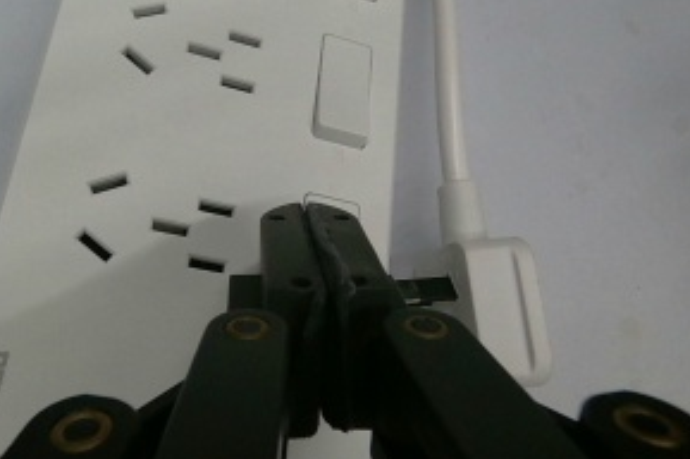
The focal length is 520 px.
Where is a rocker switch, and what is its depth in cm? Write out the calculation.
Pixel: (345, 89)
Edge pixels: (319, 89), (369, 92)
Size in the image = √((369 − 319)² + (92 − 89)²) = 50 px
Actual size ≈ 1.3 cm
Depth = focal length × actual size ÷ size in the image = 520 × 1.3 ÷ 50 = 13.5 cm
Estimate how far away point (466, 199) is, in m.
0.13
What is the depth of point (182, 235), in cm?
11.2
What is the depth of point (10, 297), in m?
0.10
